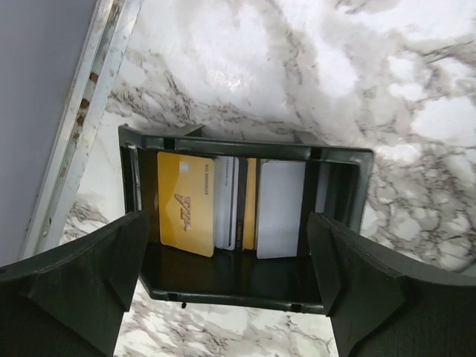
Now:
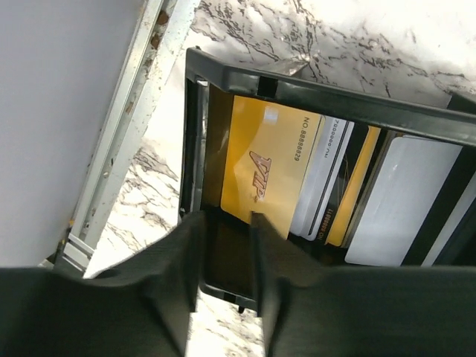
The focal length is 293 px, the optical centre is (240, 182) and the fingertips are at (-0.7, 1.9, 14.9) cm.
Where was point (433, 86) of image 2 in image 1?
[268, 130]
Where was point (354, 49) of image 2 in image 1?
[216, 113]
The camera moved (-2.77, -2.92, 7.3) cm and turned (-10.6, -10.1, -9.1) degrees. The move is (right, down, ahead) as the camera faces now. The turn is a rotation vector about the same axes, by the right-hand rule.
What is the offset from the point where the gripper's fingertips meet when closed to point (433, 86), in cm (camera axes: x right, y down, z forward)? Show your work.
Same point in image 1: (268, 130)
Lens distortion: small
With the camera's turn undone = (268, 130) rotated by (10.6, 10.1, 9.1) degrees = (338, 79)
Parallax in x = 338 - 433 = -95 px
Pixels from centre = 338 - 240 = 98 px
Depth = (focal length · move right - pixels from centre · move ahead) / parallax = (293 · (-2.77) - 98 · 7.3) / (-95) = (-811.61 - 715.4) / (-95) = -1527.01 / (-95) = 16.1 cm
Right of the camera ≈ 10.8 cm
Down from the camera ≈ -5.3 cm
From the fingertips = (right, down, depth) - fingertips = (10.8, -5.3, 16.1) - (-0.7, 1.9, 14.9) = (11.5, -7.2, 1.2) cm
Is that point where the fingertips would close? no
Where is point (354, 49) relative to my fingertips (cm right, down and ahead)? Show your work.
Same point in image 1: (216, 113)
Lens distortion: small
With the camera's turn undone = (216, 113) rotated by (10.6, 10.1, 9.1) degrees = (284, 53)
Parallax in x = 284 - 354 = -70 px
Pixels from centre = 284 - 240 = 44 px
Depth = (focal length · move right - pixels from centre · move ahead) / parallax = (293 · (-2.77) - 44 · 7.3) / (-70) = (-811.61 - 321.2) / (-70) = -1132.81 / (-70) = 16.2 cm
Right of the camera = (x - centre x) · depth / focal length = (354 - 240) · 16.2 / 293 = 6.3 cm
Down from the camera = (y - centre y) · depth / focal length = (49 - 182) · 16.2 / 293 = -7.4 cm
From the fingertips = (right, down, depth) - fingertips = (6.3, -7.4, 16.2) - (-0.7, 1.9, 14.9) = (7.0, -9.3, 1.3) cm
Is that point where the fingertips would close? no
